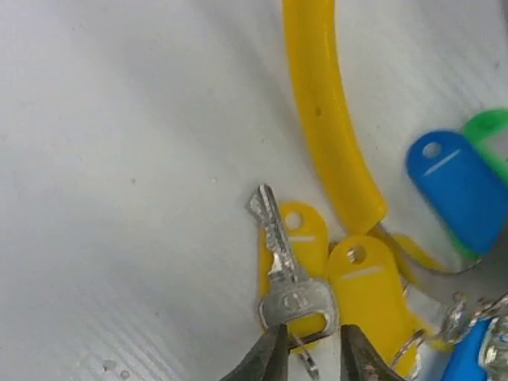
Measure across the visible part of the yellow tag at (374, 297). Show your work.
Physical span ≈ 2.1 cm
Edges: (339, 309), (402, 289)
Span in the image = √((402 - 339)² + (309 - 289)²) = 66 px
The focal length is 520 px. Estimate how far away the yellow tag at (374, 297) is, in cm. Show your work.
Distance = focal length × physical span / span in the image = 520 × 2.1 / 66 = 16.5 cm
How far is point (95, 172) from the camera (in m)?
0.15
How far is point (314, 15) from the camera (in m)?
0.14
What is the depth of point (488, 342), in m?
0.17
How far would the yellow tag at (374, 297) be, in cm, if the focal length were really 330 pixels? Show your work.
Distance = focal length × physical span / span in the image = 330 × 2.1 / 66 = 10.5 cm
